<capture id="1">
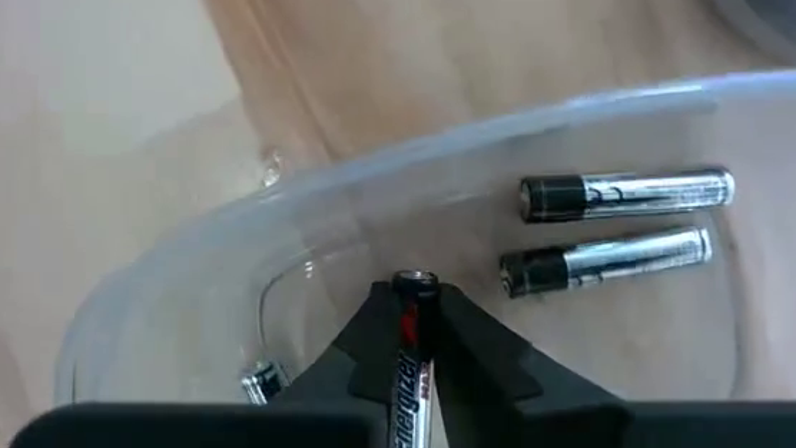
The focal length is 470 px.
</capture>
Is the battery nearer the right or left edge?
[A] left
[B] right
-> B
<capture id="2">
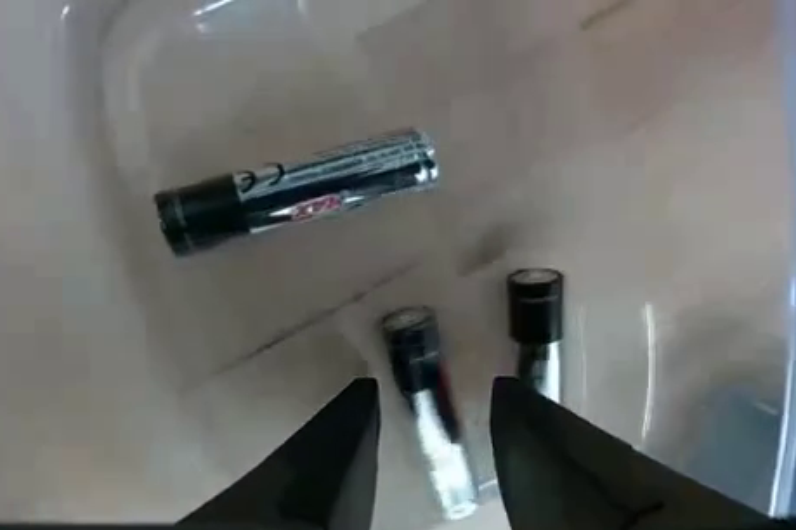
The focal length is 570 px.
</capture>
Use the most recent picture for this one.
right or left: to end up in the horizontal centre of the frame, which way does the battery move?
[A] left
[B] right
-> B
